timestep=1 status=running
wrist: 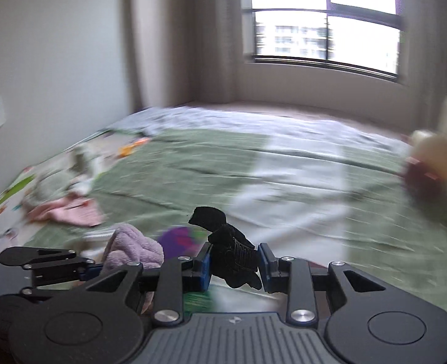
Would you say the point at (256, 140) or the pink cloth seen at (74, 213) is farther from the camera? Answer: The point at (256, 140).
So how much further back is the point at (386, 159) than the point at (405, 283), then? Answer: 42.6 cm.
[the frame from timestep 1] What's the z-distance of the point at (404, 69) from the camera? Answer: 127.9 cm.
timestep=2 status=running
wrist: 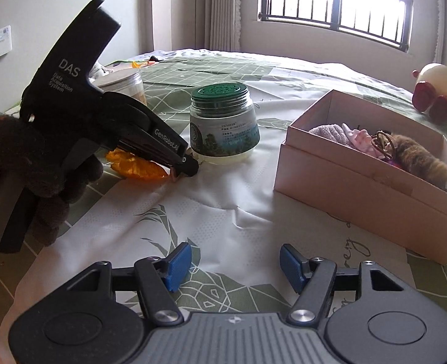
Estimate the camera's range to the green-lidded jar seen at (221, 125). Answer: 23.8 cm.
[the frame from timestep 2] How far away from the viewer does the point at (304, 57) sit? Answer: 175.8 cm.
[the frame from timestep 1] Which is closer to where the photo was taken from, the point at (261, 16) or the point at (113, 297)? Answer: The point at (113, 297).
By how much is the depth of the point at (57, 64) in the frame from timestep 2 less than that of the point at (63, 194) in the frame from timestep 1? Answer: 55.8 cm.
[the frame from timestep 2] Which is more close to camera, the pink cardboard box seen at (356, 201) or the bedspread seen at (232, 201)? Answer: The pink cardboard box.
